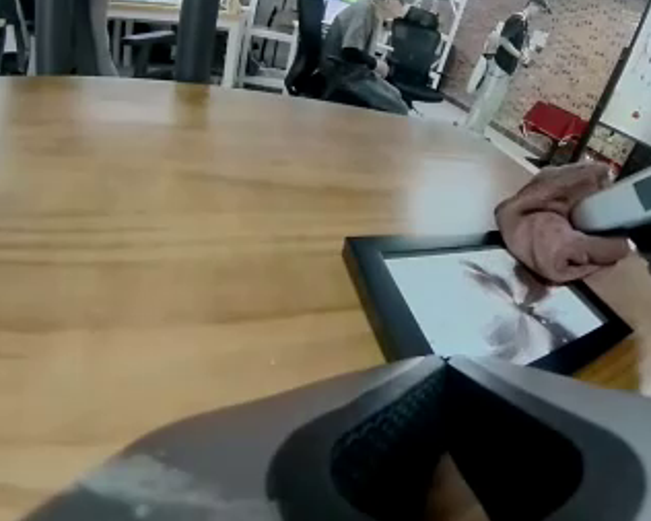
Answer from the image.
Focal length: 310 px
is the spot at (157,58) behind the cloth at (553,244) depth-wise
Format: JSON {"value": true}
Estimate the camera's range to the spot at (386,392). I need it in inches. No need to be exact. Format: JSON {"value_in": 4}
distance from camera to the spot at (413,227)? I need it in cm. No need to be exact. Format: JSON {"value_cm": 21}
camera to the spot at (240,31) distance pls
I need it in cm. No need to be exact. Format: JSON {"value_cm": 162}
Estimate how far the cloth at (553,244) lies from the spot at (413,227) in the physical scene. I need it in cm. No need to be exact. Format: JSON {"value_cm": 10}
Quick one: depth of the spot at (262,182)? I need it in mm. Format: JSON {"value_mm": 230}
